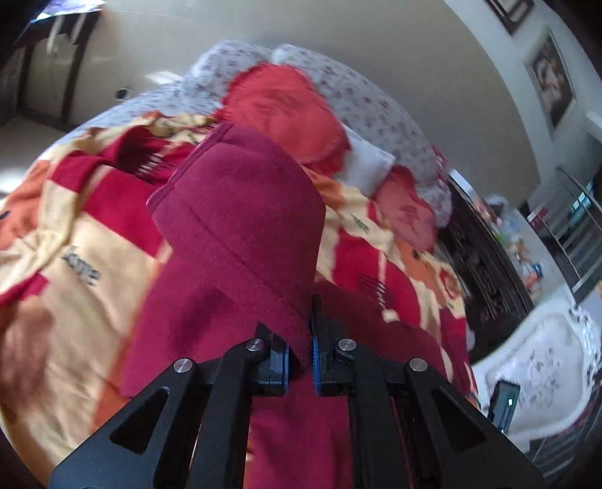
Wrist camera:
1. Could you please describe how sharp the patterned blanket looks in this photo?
The patterned blanket looks somewhat soft and blurry rather than crisp.
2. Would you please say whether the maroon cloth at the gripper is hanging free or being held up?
Partly held up by the gripper
3. Let me know the depth of the spot at (x=271, y=303). Answer in a sentence.
The spot at (x=271, y=303) is at a depth of 0.088 m.
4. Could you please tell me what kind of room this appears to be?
It appears to be a bedroom, with a bed covered in a colourful blanket.
5. Please tell me whether the red cushion at (x=286, y=113) or the white pillow at (x=367, y=166) is farther from the camera. Answer in a sentence.
Between the red cushion at (x=286, y=113) and the white pillow at (x=367, y=166), the more distant from the lens is the white pillow.
